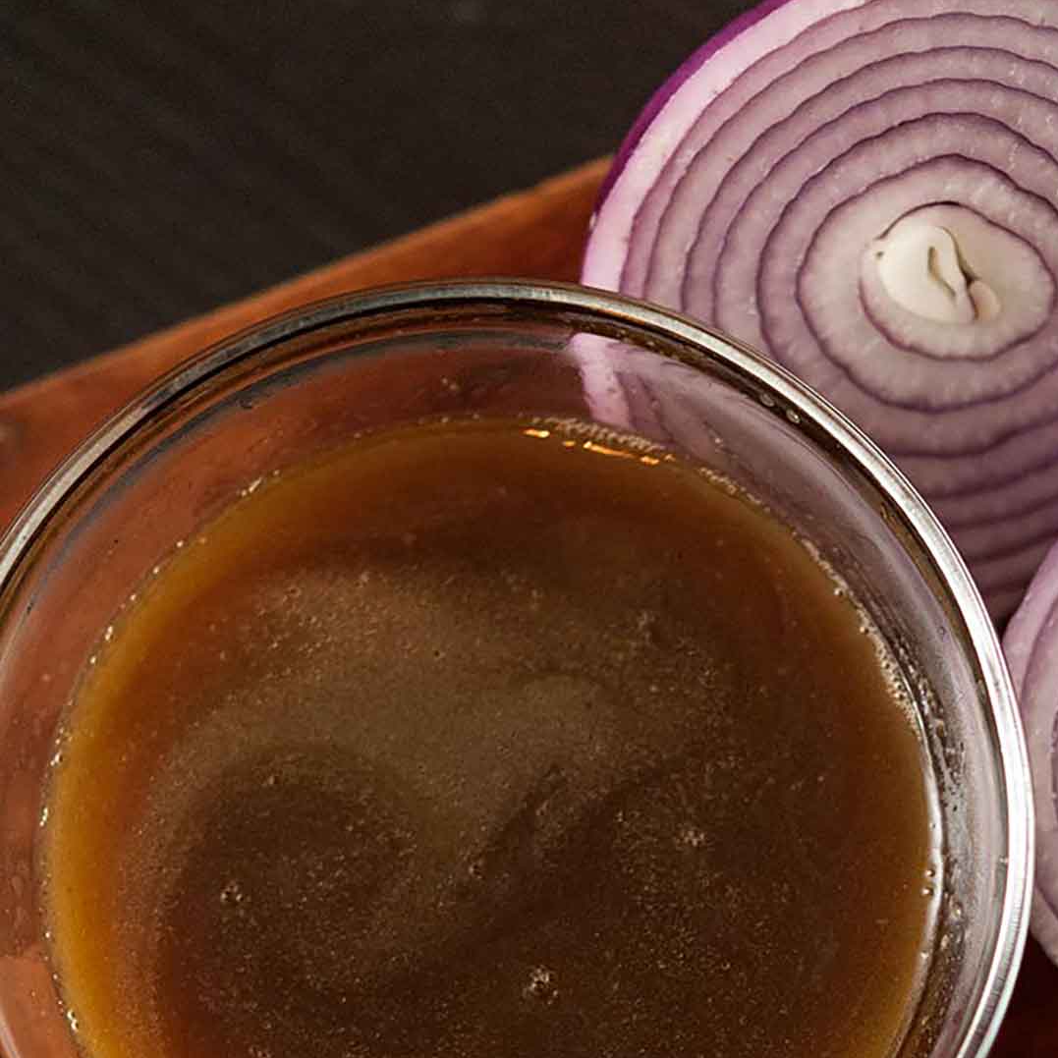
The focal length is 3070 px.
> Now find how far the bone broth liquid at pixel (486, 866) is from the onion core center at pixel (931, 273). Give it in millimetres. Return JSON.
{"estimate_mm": 85}
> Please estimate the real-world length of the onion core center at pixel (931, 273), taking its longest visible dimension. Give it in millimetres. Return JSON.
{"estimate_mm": 15}
